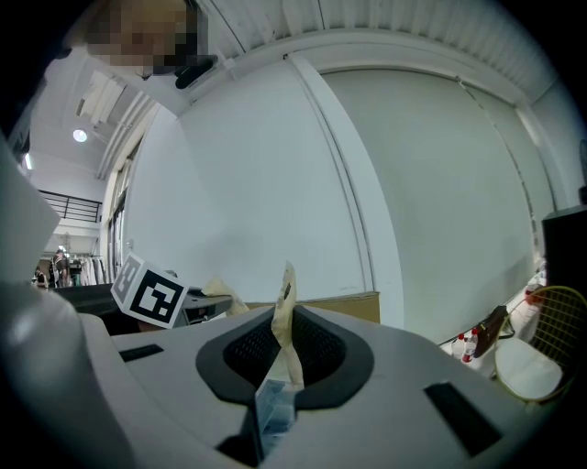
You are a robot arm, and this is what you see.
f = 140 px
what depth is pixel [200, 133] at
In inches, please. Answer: approx. 29.9 inches
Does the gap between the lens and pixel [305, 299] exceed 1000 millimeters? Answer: no
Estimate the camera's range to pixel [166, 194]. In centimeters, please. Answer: approx. 79.6 centimeters
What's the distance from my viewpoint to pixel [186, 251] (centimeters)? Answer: approx. 67.0 centimeters
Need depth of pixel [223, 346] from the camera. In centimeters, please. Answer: approx. 5.1 centimeters
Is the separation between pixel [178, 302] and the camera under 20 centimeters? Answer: yes
